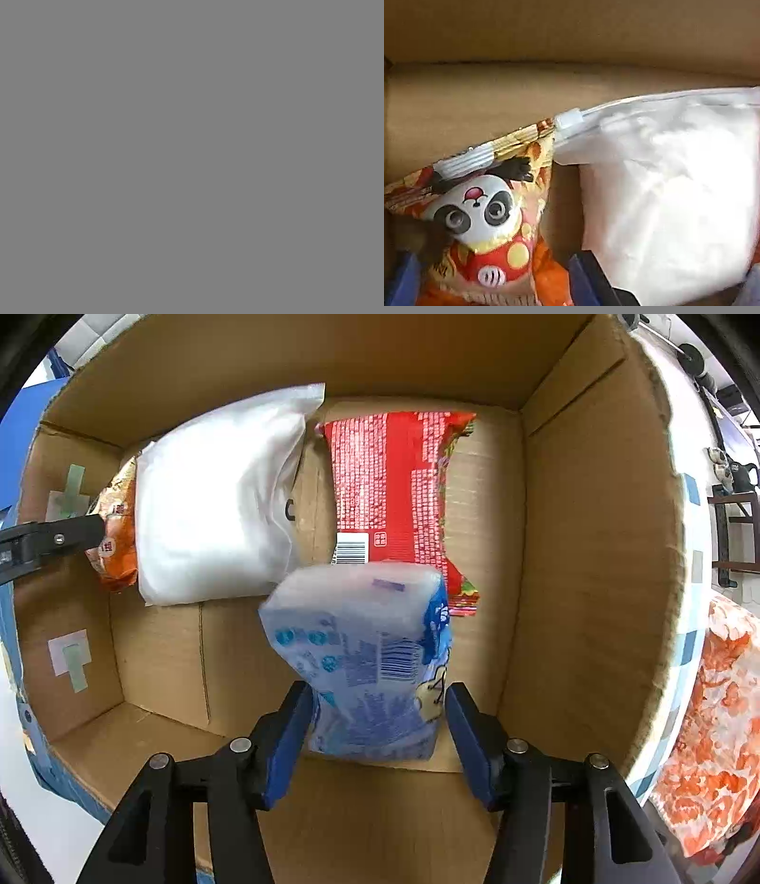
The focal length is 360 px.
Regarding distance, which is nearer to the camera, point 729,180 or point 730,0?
point 730,0

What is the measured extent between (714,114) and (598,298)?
10.9 cm

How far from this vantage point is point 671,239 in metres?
0.153

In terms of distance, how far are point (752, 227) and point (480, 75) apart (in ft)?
0.512

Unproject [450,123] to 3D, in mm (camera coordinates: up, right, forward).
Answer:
(15, -58, 168)

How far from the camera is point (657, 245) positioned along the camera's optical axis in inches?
5.98

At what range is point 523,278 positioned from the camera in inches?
4.61

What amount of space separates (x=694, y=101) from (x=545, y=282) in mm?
103

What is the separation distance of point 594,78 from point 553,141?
0.168ft

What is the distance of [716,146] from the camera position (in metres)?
0.157

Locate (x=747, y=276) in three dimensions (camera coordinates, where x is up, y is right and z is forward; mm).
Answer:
(-68, 104, 181)

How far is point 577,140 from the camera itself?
151 millimetres

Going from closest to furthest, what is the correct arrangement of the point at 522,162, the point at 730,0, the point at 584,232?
the point at 730,0 < the point at 522,162 < the point at 584,232

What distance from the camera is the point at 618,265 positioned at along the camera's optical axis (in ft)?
0.494

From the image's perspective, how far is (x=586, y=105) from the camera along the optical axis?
0.182 metres

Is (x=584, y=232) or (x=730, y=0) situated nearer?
(x=730, y=0)

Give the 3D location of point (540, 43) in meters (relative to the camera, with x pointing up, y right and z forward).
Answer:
(0.047, -0.012, 0.149)

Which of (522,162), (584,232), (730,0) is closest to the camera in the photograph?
(730,0)

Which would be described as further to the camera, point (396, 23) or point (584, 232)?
point (584, 232)

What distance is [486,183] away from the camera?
0.369 feet

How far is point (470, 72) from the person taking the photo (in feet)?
0.558

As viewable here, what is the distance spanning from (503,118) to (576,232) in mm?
66

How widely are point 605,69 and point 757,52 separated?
0.081 m
